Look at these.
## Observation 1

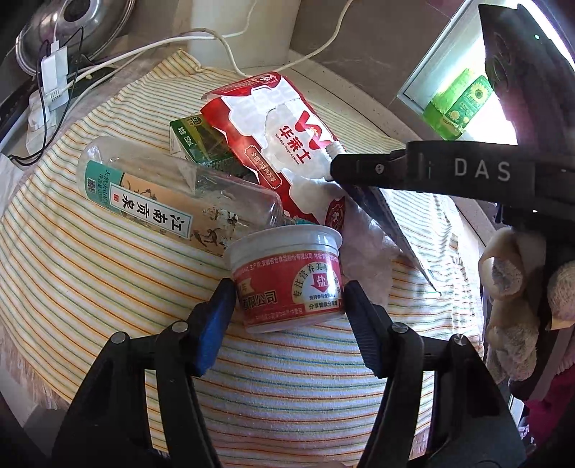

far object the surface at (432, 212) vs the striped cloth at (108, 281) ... surface at (432, 212)
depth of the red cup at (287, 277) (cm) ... 10
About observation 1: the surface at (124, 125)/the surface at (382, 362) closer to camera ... surface at (382, 362)
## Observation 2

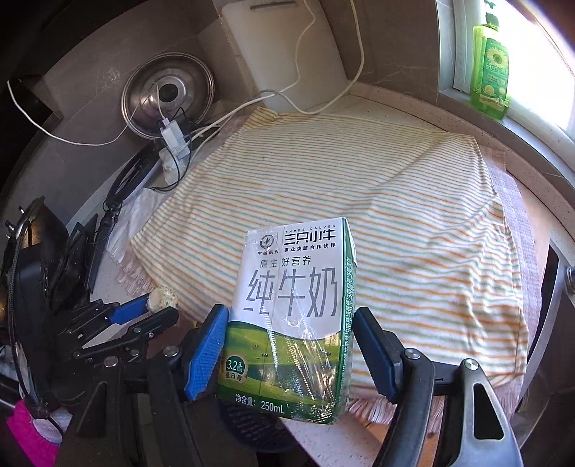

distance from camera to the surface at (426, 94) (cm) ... 34
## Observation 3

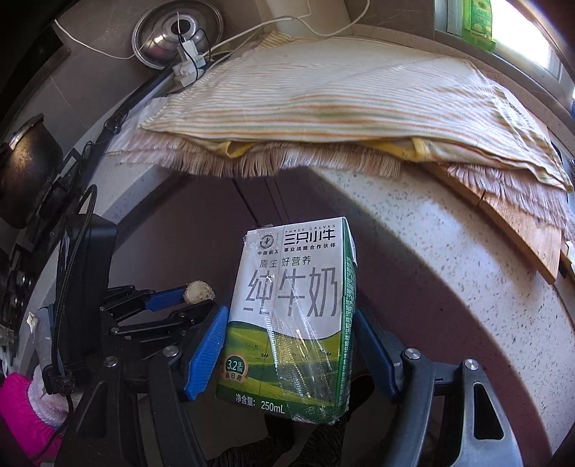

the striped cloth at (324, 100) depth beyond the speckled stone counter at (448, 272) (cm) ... 6
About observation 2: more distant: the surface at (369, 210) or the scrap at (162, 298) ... surface at (369, 210)
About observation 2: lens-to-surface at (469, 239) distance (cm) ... 20
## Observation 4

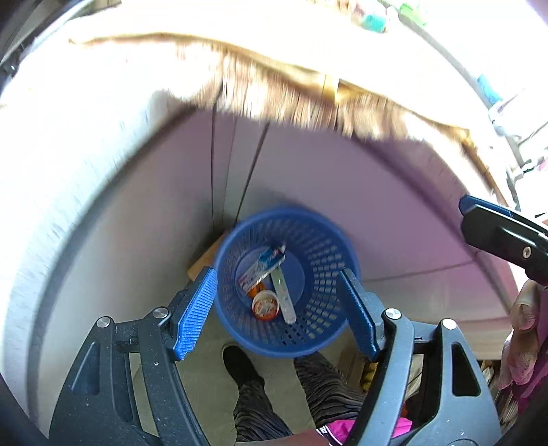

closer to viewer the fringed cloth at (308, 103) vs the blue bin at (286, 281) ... fringed cloth
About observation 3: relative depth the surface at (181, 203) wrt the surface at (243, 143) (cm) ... 11
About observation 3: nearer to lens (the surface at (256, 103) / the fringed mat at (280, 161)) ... fringed mat at (280, 161)
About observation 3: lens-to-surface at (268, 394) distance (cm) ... 8
